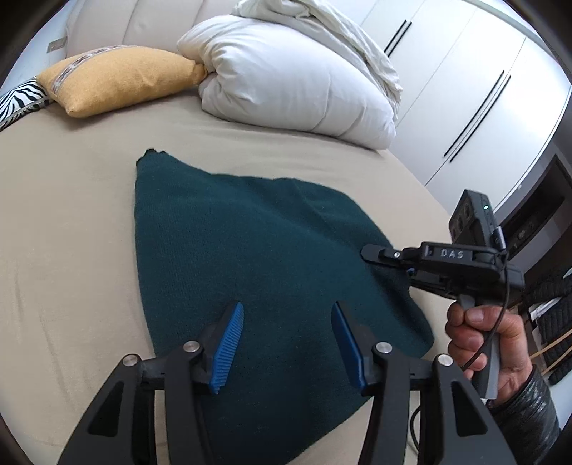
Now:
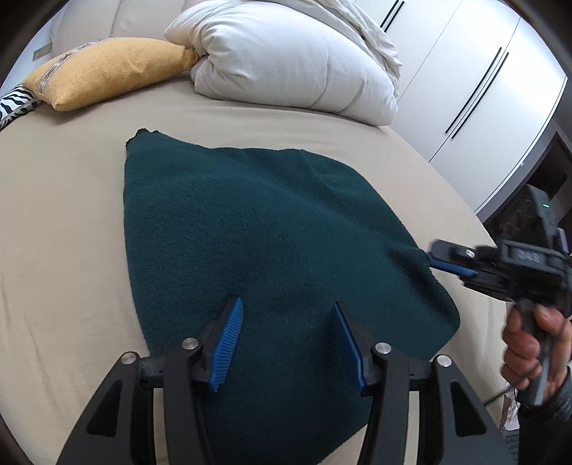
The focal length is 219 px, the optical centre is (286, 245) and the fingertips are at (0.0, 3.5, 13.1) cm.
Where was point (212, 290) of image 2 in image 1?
[213, 296]
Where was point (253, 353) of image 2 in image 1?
[251, 356]
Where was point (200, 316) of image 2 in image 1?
[201, 320]
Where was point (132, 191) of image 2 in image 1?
[142, 209]
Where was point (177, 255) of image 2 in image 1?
[182, 267]
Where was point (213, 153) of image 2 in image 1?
[214, 179]
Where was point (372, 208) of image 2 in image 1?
[359, 231]
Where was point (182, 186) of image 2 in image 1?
[187, 208]
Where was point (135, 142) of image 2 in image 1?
[144, 162]
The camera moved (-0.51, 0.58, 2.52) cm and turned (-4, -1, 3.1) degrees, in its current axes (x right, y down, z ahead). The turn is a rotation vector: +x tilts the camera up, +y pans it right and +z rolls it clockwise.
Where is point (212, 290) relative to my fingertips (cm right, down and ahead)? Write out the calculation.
Match in image 1: (213, 296)
Lens distortion: small
Corrected for the turn = (213, 296) rotated by (4, 1, -3.1) degrees = (221, 284)
Parallax in x = 221 - 212 = 9 px, too small to triangulate
Estimated depth: about 12.3 cm
Right of the camera: about -4.4 cm
Down from the camera: about 2.7 cm
From the fingertips = (right, down, depth) - fingertips = (-4.4, 2.7, 12.3) - (0.0, 3.5, 13.1) = (-4.4, -0.8, -0.8) cm
Between the fingers? maybe
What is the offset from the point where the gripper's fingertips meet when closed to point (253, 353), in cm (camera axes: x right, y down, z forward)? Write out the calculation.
Match in image 1: (251, 356)
Lens distortion: too large to triangulate
Estimated depth: about 11.3 cm
Right of the camera: about -1.9 cm
Down from the camera: about 6.2 cm
From the fingertips = (right, down, depth) - fingertips = (-1.9, 6.2, 11.3) - (0.0, 3.5, 13.1) = (-1.9, 2.7, -1.8) cm
Between the fingers? no
